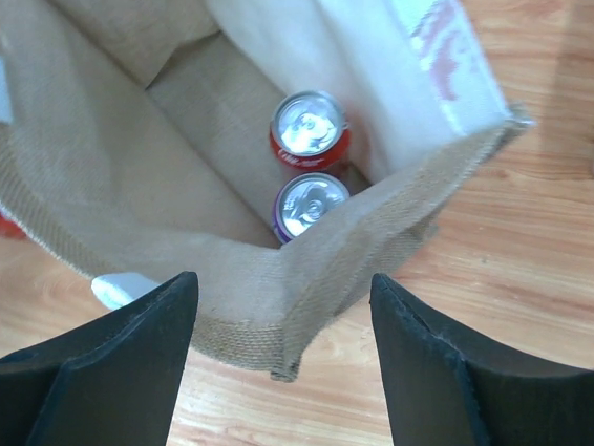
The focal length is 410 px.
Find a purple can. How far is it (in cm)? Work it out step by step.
Pixel: (308, 203)
Edges: (273, 225), (334, 177)
Size in the image = √((334 - 273)² + (225 - 177)²) = 78 px
Physical size ≈ 5.7 cm
Depth = focal length · physical size / size in the image = 410 · 5.7 / 78 = 30.0 cm
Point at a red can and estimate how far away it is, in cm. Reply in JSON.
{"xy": [308, 129], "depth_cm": 30.9}
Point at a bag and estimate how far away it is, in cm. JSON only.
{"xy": [125, 161], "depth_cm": 35.2}
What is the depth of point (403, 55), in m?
0.21
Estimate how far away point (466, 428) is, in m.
0.07
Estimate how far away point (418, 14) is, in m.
0.19
